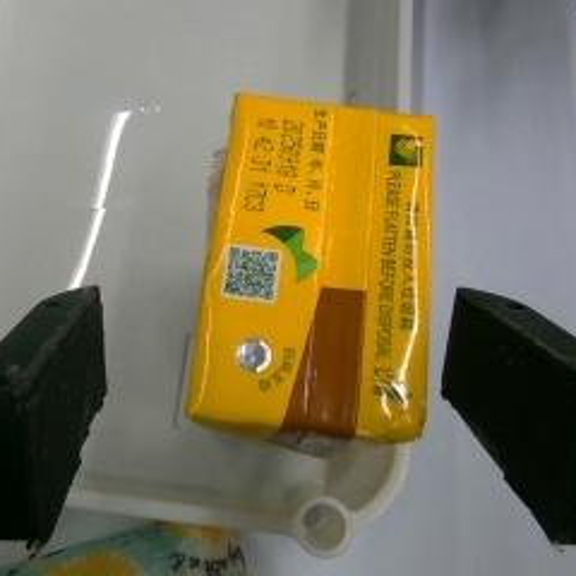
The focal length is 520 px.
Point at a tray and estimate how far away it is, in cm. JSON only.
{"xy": [13, 186], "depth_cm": 22.5}
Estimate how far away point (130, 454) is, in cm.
18.8
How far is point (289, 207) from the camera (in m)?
0.095
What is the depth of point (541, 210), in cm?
21.5
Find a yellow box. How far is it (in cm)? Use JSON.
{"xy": [310, 366], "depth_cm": 8.7}
